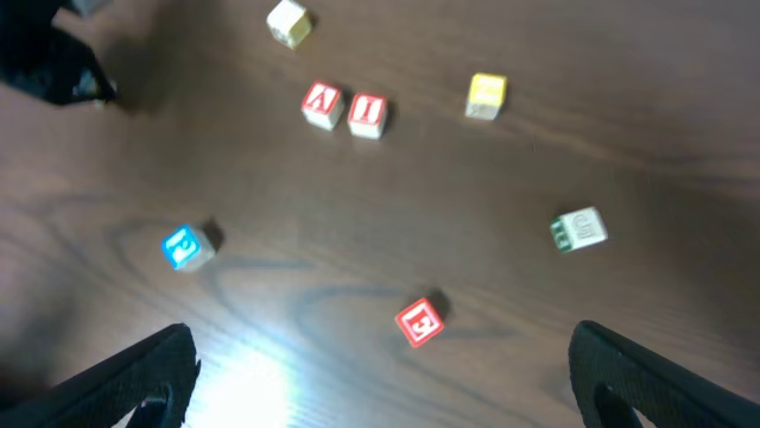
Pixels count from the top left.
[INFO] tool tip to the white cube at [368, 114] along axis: 303 millimeters
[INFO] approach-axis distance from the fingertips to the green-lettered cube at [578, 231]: 222 millimeters
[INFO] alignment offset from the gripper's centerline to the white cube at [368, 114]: 9 millimeters to the left / 3 millimeters up
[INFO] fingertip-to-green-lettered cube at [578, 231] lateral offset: 172 millimeters to the right
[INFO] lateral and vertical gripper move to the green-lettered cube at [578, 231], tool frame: 172 millimeters to the right / 81 millimeters down
